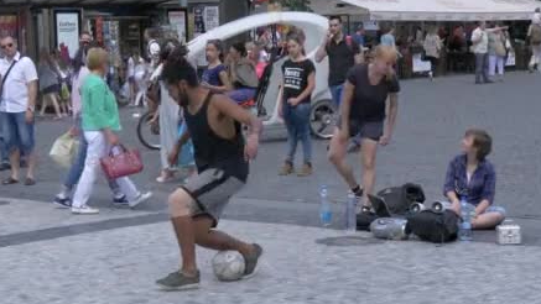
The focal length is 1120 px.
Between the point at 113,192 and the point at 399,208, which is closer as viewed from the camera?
the point at 399,208

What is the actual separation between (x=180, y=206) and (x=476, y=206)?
3216 mm

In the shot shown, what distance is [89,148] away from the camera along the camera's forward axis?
11.1 metres

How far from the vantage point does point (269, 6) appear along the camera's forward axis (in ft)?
110

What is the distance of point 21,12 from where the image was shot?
26576 mm

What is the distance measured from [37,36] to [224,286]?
19.9 meters

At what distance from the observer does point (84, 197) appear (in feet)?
35.9

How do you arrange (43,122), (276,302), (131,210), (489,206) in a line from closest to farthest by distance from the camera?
(276,302) → (489,206) → (131,210) → (43,122)

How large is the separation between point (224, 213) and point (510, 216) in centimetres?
273

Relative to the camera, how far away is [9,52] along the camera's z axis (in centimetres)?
1328

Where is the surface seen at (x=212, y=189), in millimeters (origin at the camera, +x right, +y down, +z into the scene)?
(-386, 250, 7432)

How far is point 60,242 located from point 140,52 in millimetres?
18964

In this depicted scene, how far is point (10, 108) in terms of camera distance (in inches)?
519

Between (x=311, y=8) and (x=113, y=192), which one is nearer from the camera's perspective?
(x=113, y=192)

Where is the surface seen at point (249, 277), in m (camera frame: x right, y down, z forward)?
(-0.15, 0.88, 7.83)

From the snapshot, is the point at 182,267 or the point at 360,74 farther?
the point at 360,74

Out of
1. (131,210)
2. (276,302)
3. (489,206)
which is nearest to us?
(276,302)

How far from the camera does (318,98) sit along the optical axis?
1727cm

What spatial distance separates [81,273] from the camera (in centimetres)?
804

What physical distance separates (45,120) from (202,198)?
51.7 feet

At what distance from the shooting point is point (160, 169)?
47.6ft

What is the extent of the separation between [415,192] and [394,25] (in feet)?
89.4

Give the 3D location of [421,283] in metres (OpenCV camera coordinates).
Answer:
(1.01, 0.88, 7.53)
